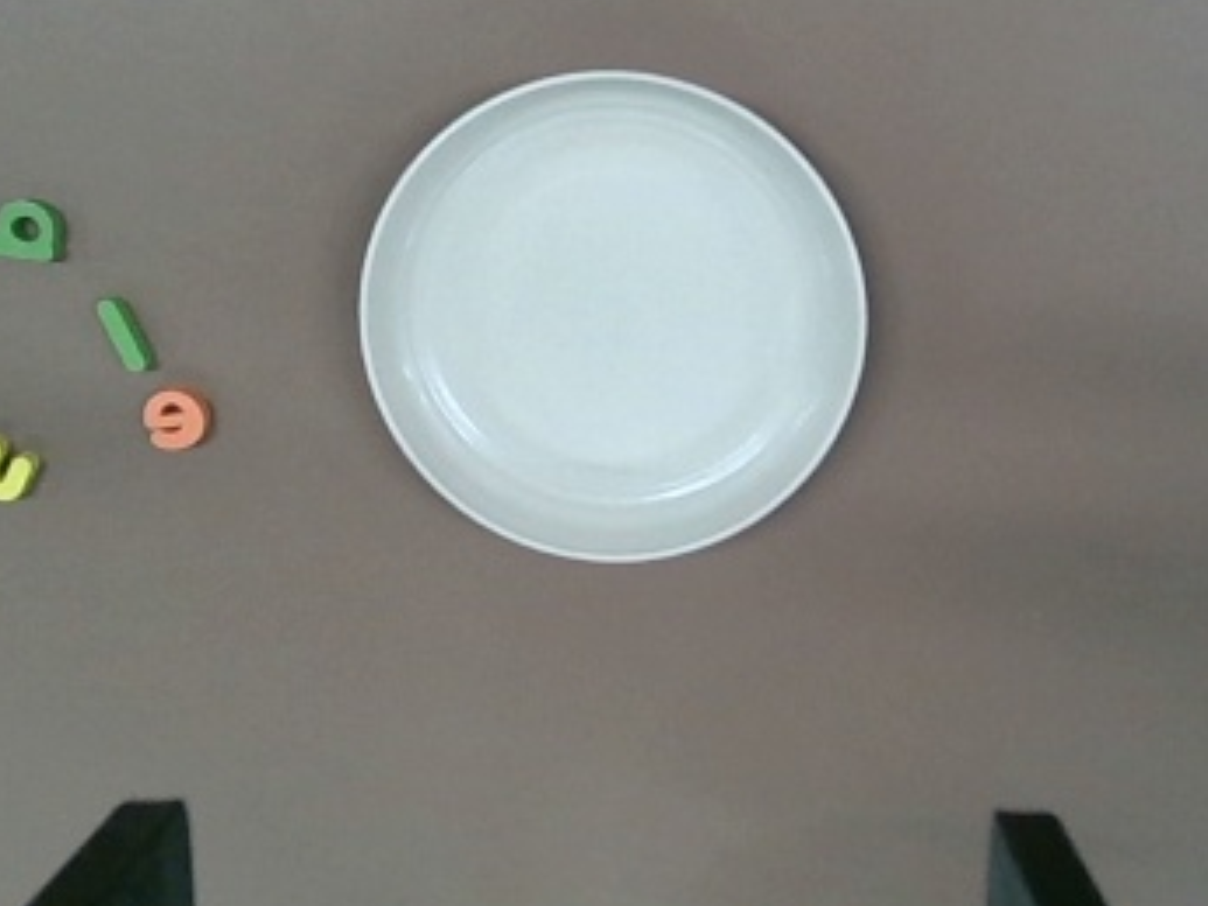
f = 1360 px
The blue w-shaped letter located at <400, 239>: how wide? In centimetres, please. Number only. no blue w-shaped letter in this image
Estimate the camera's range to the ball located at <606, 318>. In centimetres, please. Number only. ball not visible
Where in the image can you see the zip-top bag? not in this picture
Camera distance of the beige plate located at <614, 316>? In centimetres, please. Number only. 55.2
